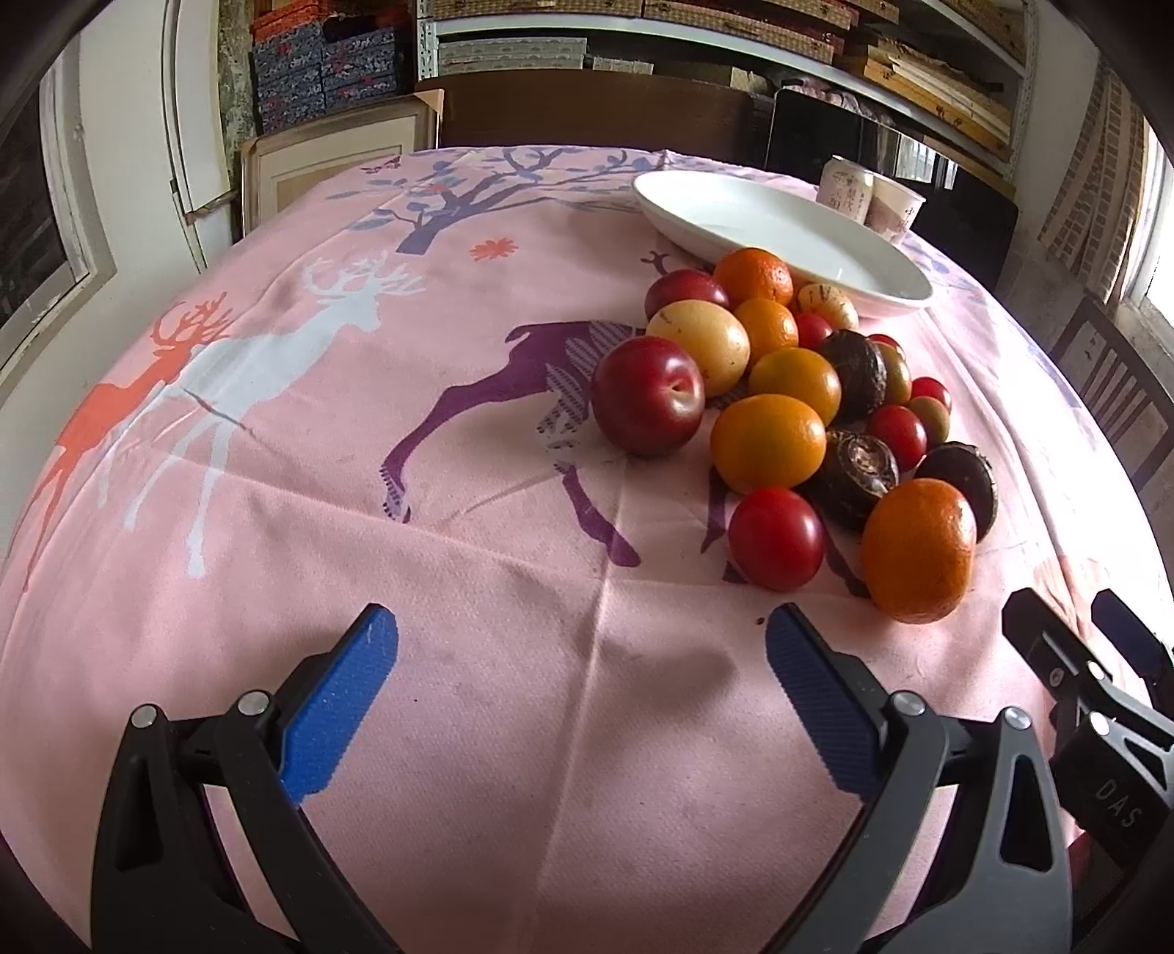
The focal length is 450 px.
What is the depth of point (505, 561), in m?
0.13
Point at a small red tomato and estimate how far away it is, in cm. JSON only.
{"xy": [776, 531], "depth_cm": 12.1}
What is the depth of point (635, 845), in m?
0.08
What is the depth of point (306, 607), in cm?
11.8
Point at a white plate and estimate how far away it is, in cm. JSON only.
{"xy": [711, 213], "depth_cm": 33.9}
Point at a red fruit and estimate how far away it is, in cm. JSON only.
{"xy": [646, 385], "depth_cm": 14.1}
